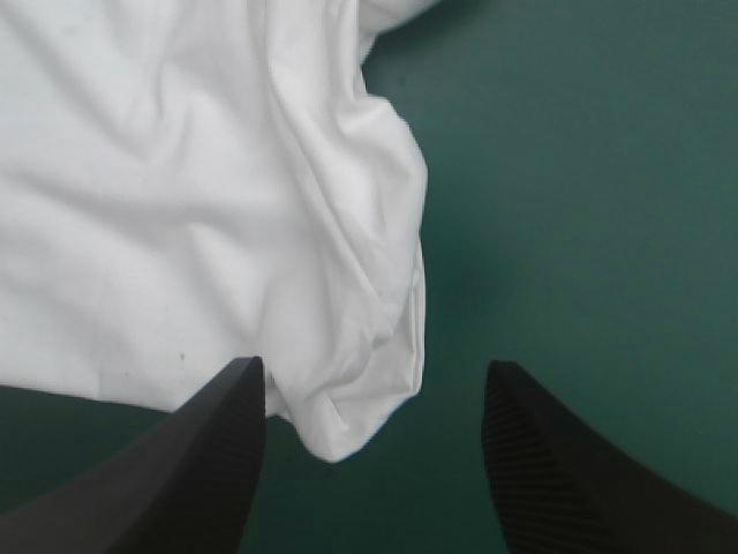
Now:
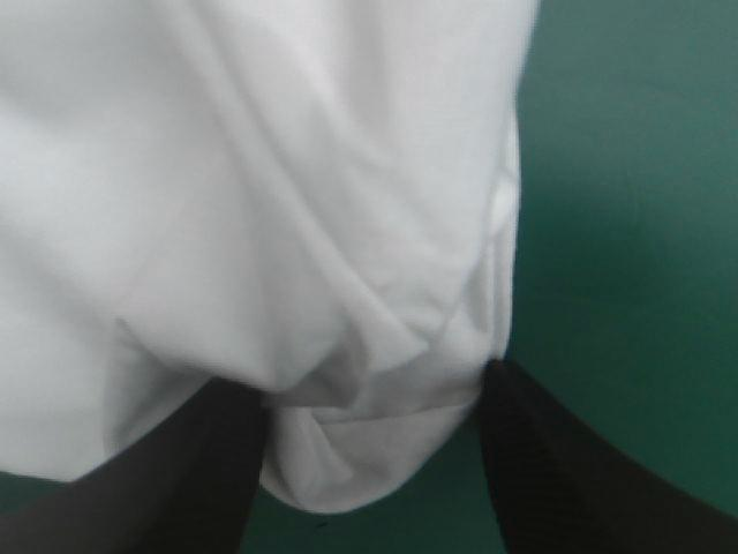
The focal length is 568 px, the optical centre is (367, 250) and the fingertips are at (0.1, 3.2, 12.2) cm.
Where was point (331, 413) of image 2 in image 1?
[340, 393]
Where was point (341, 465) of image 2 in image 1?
[343, 424]
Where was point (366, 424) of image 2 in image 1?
[352, 402]
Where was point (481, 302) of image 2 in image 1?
[410, 331]
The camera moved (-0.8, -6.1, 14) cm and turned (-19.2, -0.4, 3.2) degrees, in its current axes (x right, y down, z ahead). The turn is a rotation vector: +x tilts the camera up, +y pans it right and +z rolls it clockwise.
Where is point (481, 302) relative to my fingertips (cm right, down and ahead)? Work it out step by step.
Same point in image 1: (410, 331)
Lens distortion: small
Corrected for the turn = (410, 331) rotated by (19.2, 0.4, -3.2) degrees = (414, 136)
Shift in y = 136 - 302 = -166 px
Pixels from centre = 136 - 250 = -114 px
Depth = (focal length * move down - pixels from centre * move ahead) / shift = (568 * (-6.1) - (-114) * 14) / (-166) = (-3464.8 - (-1596)) / (-166) = -1868.8 / (-166) = 11.3 cm
Right of the camera = (x - centre x) * depth / focal length = (481 - 367) * 11.3 / 568 = 2.3 cm
Down from the camera = (y - centre y) * depth / focal length = (302 - 250) * 11.3 / 568 = 1.0 cm
From the fingertips = (right, down, depth) - fingertips = (2.3, 1.0, 11.3) - (0.1, 3.2, 12.2) = (2.2, -2.2, -0.9) cm
Would the fingertips close on that exact spot? no
